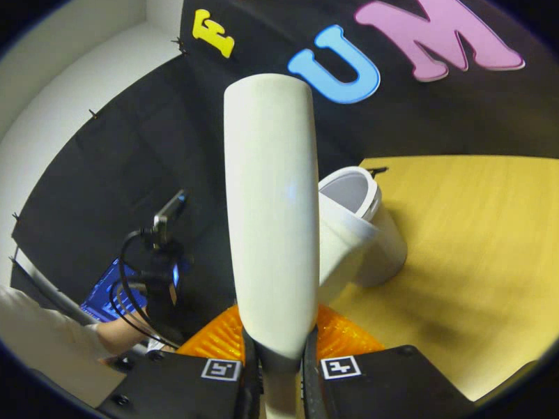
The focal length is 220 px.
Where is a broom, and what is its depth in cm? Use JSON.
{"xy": [269, 210], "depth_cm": 7.9}
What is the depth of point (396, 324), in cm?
39.6
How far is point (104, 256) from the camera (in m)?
0.984
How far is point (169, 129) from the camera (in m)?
0.935
